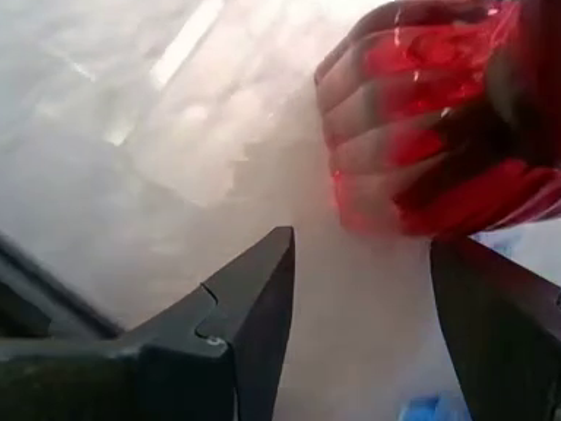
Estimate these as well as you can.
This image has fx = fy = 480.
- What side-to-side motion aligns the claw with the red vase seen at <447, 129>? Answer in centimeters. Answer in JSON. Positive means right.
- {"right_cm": 1.7}
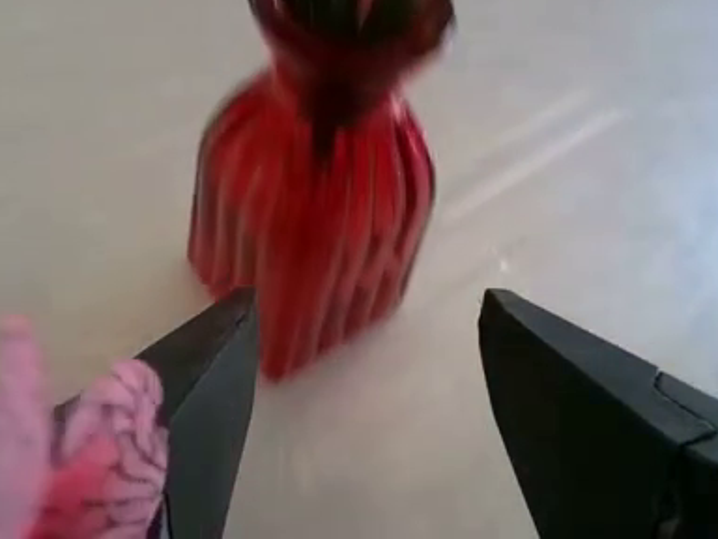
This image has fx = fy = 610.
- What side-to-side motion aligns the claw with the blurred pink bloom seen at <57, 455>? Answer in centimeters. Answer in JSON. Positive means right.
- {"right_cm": -3.0}
